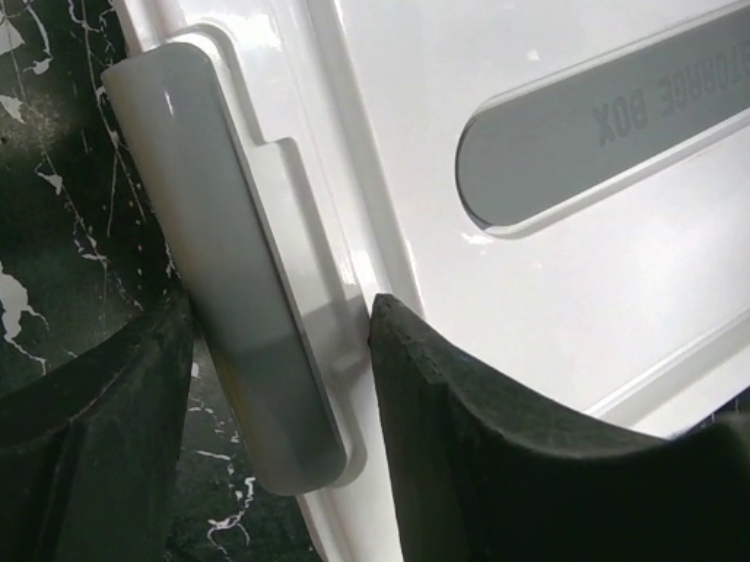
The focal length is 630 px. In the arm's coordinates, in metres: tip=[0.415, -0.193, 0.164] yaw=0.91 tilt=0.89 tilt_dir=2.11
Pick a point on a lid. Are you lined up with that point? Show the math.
Lid: at (549, 152)
Where the gripper would land if lowered vertically: (280, 306)
Gap right in the image ≈ 0.071 m
Gap up in the image ≈ 0.037 m
Image right, in the arm's axes = (cos(yaw), sin(yaw)) = (cos(0.91), sin(0.91)) = (0.614, 0.790)
Image up, in the arm's axes = (-sin(yaw), cos(yaw)) = (-0.790, 0.614)
Move = gap right × image right + gap up × image up = 0.071 × (0.614, 0.790) + 0.037 × (-0.790, 0.614) = (0.014, 0.079) m
New position = tip + move = (0.415, -0.193) + (0.014, 0.079) = (0.429, -0.114) m
Length of the move = √(0.014² + 0.079²) = 0.080 m
Lined up (within 0.02 m)? 0.080 ≥ 0.02, so no
